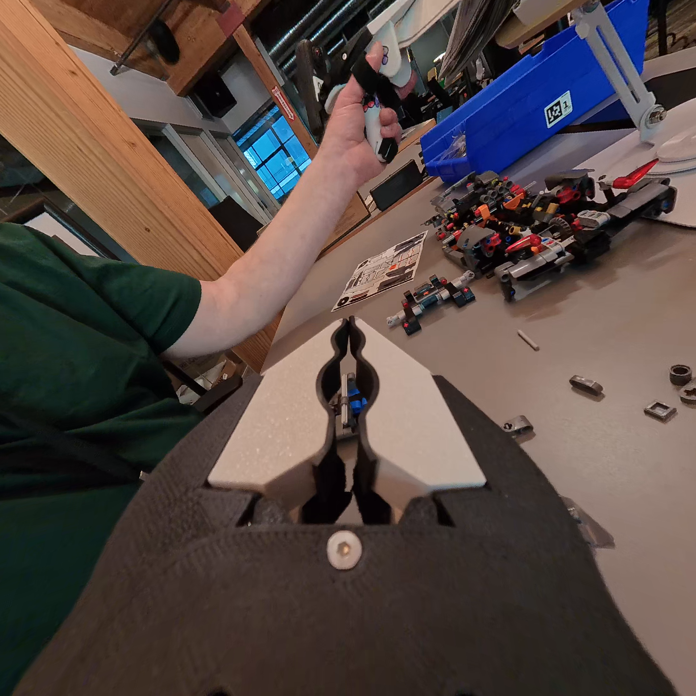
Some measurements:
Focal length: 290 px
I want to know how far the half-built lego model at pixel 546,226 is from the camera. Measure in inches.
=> 10.6 in
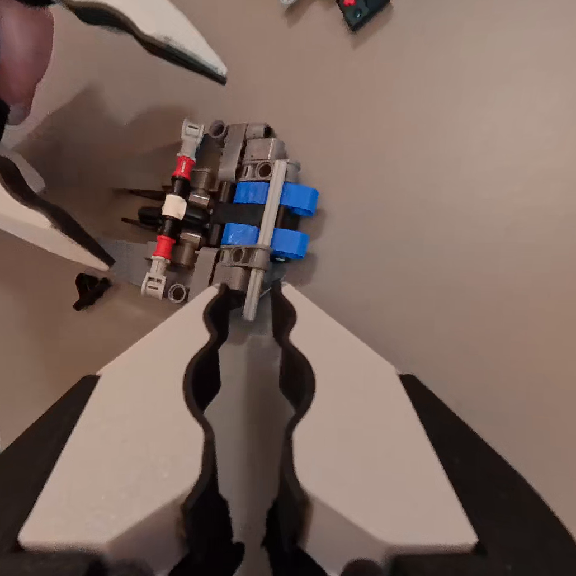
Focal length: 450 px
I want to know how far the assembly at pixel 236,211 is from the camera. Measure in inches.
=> 6.5 in
